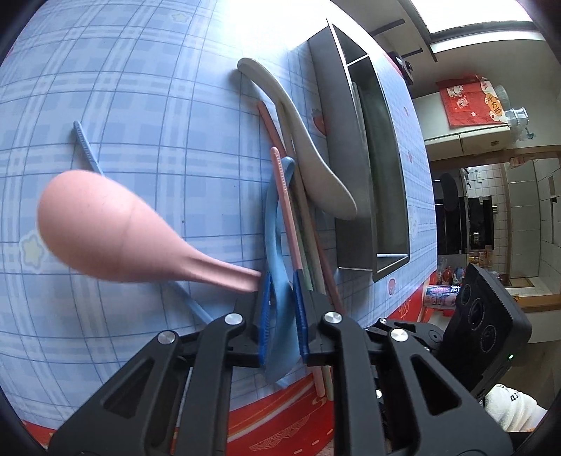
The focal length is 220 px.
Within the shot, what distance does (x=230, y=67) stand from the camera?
12.7 cm

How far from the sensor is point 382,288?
9.73 inches

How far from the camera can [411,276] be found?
33.2cm

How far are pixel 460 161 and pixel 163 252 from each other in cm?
250.7

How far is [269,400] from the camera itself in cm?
13.3

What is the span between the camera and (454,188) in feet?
3.39

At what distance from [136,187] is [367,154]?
0.16 m

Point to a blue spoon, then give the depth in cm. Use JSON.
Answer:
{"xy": [276, 228], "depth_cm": 13.6}

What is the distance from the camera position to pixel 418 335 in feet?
0.48

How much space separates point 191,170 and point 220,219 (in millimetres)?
33

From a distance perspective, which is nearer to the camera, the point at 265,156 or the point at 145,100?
the point at 145,100

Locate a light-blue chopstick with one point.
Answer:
(86,147)

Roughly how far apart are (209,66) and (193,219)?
11.0cm

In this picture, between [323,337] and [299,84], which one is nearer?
[323,337]

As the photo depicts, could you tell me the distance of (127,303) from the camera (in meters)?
0.08

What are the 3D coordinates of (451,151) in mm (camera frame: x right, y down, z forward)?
(1552, -667, 1420)

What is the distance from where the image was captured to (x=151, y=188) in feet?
0.32

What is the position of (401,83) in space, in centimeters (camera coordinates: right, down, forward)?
(35.5, -41.6, 45.9)

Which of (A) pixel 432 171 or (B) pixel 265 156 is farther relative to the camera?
(A) pixel 432 171

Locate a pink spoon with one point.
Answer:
(105, 224)
